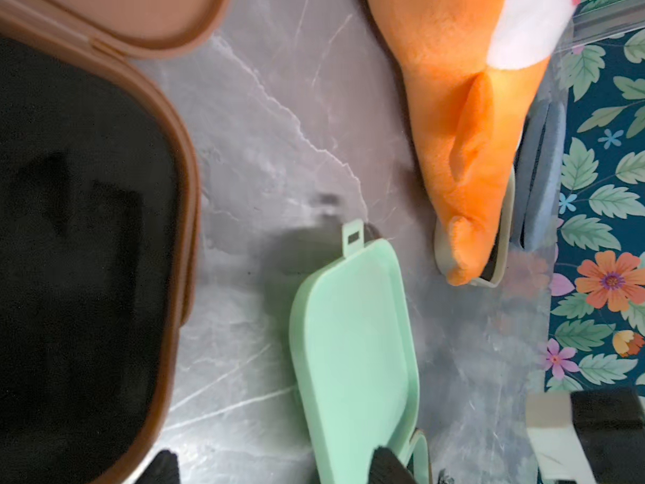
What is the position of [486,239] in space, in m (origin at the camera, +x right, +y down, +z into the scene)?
(0.093, -0.001, 0.217)

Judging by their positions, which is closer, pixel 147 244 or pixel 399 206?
pixel 147 244

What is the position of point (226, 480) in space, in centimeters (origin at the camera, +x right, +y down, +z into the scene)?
(-3.9, 9.0, 13.4)

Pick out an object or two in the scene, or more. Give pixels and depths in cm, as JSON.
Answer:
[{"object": "open brown case", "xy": [188, 192], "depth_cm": 10.1}]

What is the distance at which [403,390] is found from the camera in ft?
0.712

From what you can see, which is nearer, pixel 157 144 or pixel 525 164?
pixel 157 144

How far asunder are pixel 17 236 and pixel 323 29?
5.80 inches

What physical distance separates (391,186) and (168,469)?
0.587 ft

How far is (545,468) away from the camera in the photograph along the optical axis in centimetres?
17.5

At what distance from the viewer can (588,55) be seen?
0.637m

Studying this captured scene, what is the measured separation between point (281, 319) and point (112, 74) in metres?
0.105

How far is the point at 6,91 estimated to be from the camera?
0.071m

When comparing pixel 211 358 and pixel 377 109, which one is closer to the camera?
pixel 211 358

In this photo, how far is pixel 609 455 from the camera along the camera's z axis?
16.0cm

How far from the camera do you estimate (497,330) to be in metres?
0.399

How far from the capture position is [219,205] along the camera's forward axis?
12.8cm

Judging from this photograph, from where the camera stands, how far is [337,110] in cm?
17.9

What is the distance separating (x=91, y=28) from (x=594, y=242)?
739 millimetres
